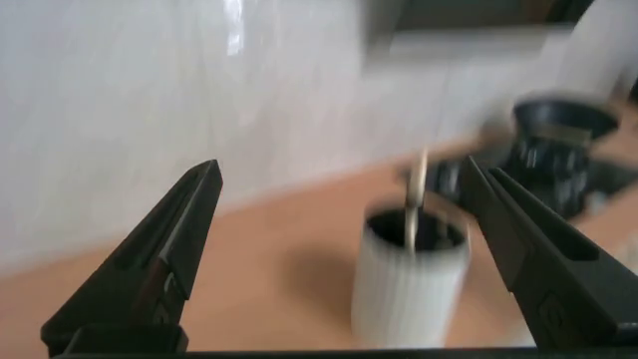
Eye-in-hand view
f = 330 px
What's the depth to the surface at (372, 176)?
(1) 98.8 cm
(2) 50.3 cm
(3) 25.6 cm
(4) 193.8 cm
1
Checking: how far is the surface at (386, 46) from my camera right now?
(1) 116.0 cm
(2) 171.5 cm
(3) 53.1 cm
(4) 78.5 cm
4
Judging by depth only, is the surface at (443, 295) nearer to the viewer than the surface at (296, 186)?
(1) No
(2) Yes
2
